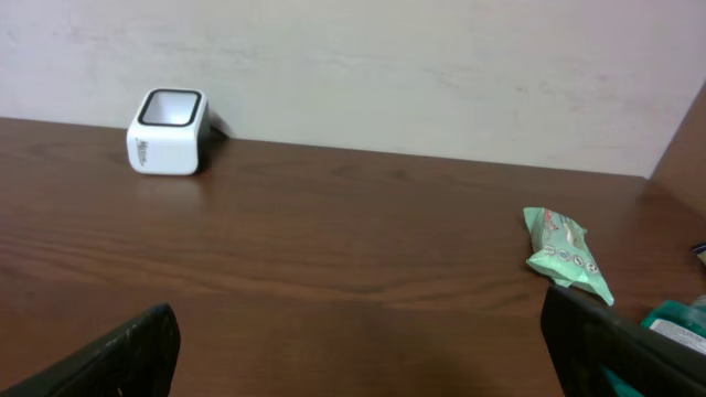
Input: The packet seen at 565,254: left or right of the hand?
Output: right
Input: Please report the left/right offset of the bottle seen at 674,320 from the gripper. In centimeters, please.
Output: right: 27.1
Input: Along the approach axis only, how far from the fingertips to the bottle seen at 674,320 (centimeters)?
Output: 15.8
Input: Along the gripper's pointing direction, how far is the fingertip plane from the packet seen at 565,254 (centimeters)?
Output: 23.7
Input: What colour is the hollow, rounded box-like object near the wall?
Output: White with a black rim
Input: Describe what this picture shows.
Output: A dark brown wooden surface against a pale wall holds a white hollow box-like object, a light green packet and a partly visible teal item, with two black gripper fingers in the foreground.
